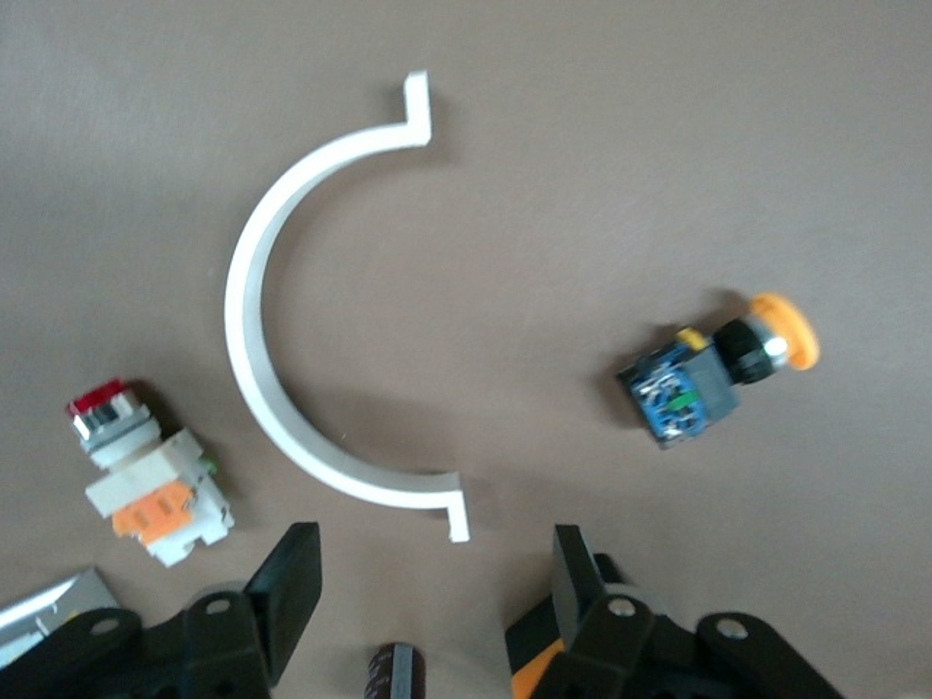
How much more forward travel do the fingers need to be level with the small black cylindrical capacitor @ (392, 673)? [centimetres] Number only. 10
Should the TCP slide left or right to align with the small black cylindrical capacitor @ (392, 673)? left
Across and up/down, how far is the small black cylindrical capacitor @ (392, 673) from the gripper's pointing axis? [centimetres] 3 to the left and 10 down
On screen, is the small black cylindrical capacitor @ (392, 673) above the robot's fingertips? no
